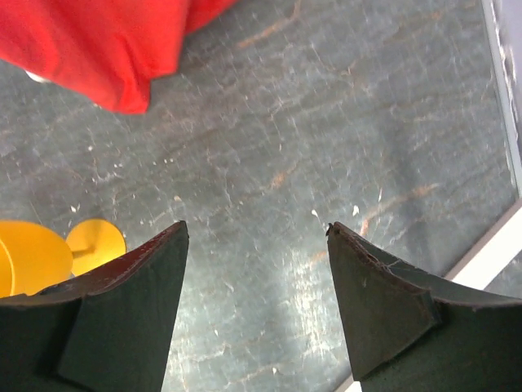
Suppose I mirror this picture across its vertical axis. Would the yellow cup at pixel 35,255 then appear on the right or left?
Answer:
right
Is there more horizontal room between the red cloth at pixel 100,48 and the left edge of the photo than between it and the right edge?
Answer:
no
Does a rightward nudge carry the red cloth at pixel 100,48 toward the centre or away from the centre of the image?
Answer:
toward the centre
